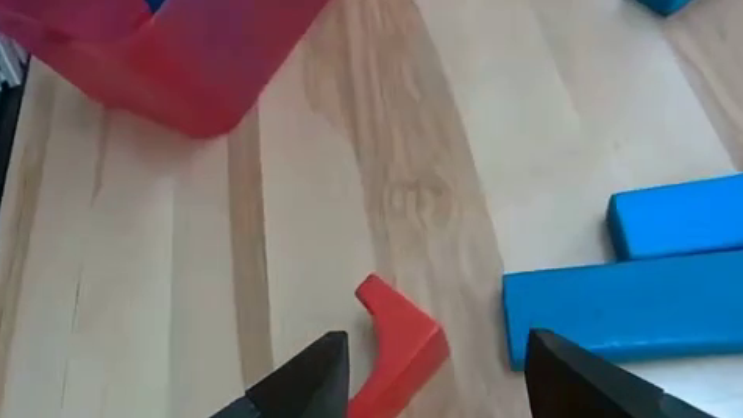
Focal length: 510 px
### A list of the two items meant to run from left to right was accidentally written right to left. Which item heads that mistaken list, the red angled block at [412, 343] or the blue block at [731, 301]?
the blue block

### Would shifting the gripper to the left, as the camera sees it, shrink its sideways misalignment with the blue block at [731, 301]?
no

